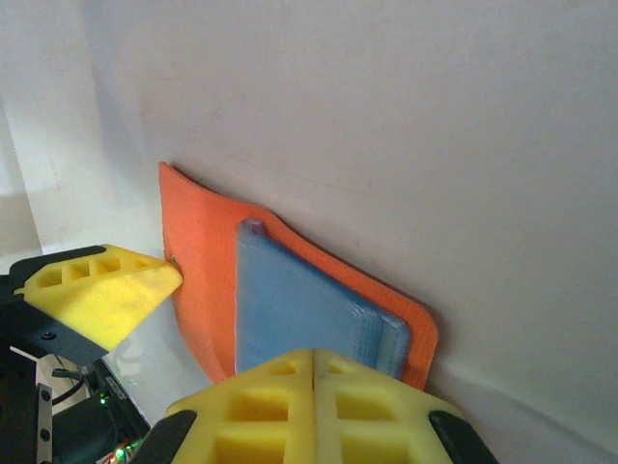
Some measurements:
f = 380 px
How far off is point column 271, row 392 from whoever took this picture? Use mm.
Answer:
72 millimeters
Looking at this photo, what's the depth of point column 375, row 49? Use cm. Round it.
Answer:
9 centimeters
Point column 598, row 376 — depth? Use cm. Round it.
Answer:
7 centimeters
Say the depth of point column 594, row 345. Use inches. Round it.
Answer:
3 inches
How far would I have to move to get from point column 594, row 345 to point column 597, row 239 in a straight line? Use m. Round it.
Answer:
0.02 meters
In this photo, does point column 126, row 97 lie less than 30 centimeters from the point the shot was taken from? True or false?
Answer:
true
